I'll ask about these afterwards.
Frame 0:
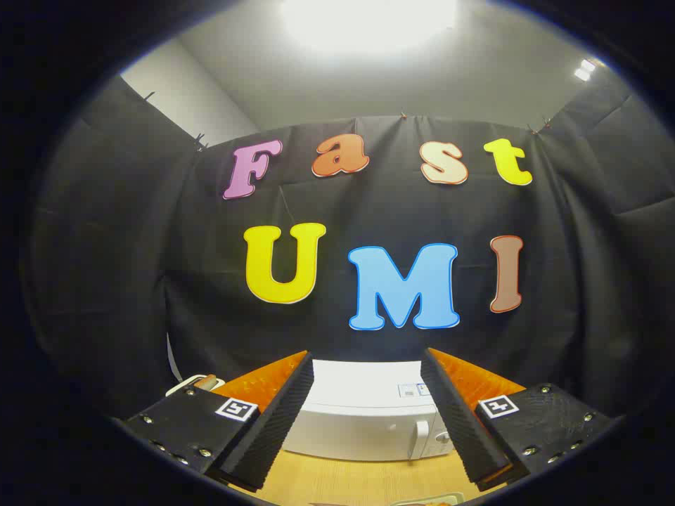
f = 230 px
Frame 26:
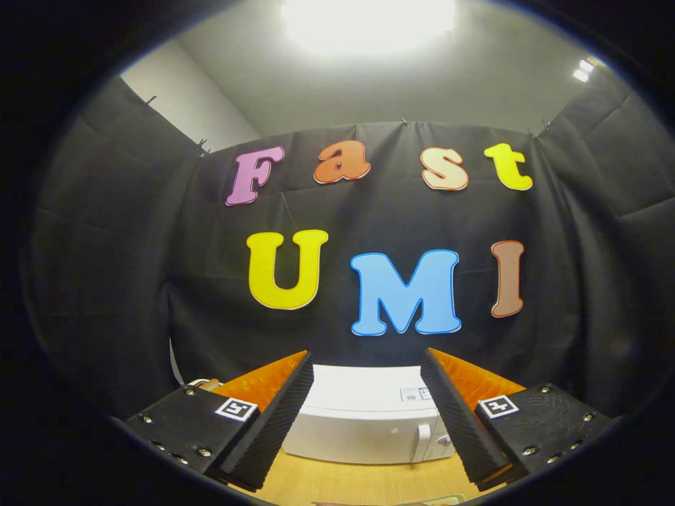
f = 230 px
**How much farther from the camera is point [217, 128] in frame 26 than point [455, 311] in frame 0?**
93.2cm

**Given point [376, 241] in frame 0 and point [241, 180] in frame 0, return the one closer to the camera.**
point [376, 241] in frame 0

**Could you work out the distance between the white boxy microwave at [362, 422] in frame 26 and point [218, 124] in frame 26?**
~239.2cm

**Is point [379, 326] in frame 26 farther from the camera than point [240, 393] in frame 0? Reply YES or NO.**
YES

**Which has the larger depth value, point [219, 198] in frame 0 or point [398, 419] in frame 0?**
point [219, 198] in frame 0

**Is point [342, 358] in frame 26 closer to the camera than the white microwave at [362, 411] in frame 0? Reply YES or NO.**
NO

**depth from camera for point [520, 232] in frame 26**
~63.4cm

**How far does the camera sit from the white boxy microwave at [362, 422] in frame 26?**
~29.9cm

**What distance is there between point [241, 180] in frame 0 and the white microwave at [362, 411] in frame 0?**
~100.7cm

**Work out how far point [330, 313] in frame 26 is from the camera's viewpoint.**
~71.1cm

